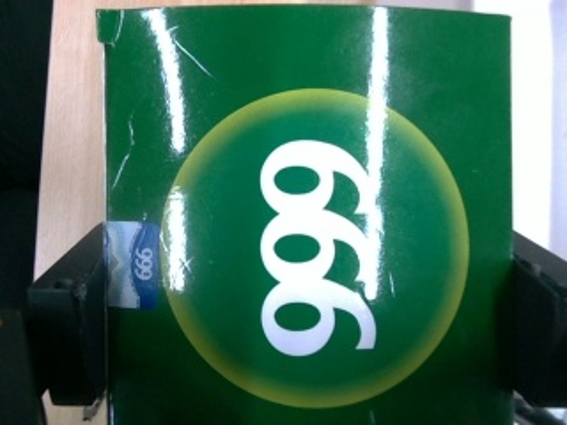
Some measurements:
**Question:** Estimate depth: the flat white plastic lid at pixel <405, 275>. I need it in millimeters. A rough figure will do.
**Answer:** Not found

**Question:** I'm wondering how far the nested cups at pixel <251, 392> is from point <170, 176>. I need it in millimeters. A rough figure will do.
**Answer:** Not in the image

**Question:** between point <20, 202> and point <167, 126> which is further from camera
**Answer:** Point <20, 202>

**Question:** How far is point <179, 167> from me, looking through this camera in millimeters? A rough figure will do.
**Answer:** 70 mm

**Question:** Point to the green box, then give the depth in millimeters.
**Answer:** <307, 220>, 71 mm

